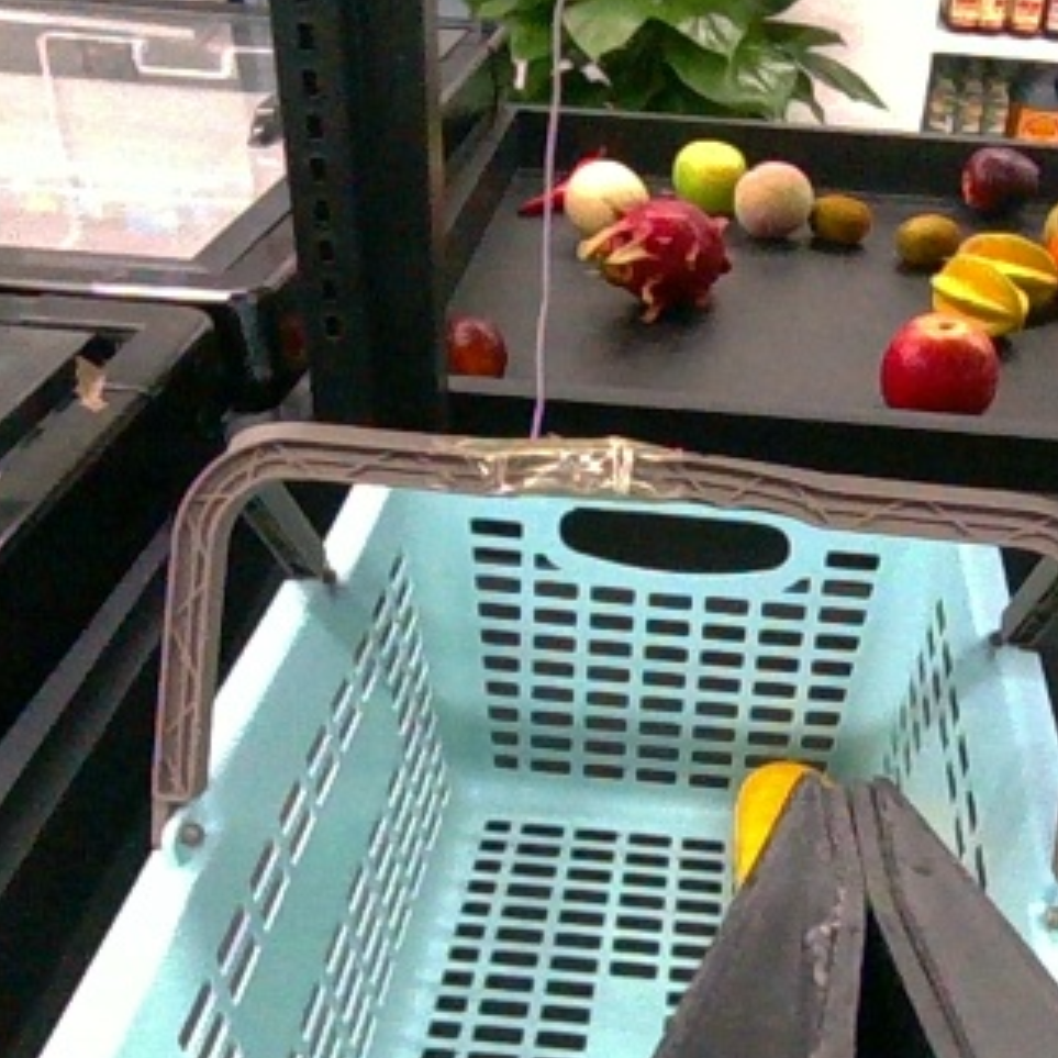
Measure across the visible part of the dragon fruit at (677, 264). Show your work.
True span ≈ 10.9 cm
Edge pixels: (626, 211), (708, 297)
Span in the image = √((708 - 626)² + (297 - 211)²) = 119 px
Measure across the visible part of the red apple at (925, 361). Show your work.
True span ≈ 9.1 cm
Edge pixels: (885, 358), (997, 367)
Span in the image = √((997 - 885)² + (367 - 358)²) = 112 px
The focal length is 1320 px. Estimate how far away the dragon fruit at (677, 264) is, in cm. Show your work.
Distance from the camera = focal length × true span / span in the image = 1320 × 10.9 / 119 = 120.9 cm
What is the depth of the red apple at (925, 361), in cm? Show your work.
Distance from the camera = focal length × true span / span in the image = 1320 × 9.1 / 112 = 107.2 cm
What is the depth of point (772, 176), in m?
1.41
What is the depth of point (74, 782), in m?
0.61
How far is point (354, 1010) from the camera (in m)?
0.54
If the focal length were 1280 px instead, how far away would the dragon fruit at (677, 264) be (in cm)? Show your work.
Distance from the camera = focal length × true span / span in the image = 1280 × 10.9 / 119 = 117.2 cm
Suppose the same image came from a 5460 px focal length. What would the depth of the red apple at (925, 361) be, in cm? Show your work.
Distance from the camera = focal length × true span / span in the image = 5460 × 9.1 / 112 = 443.6 cm
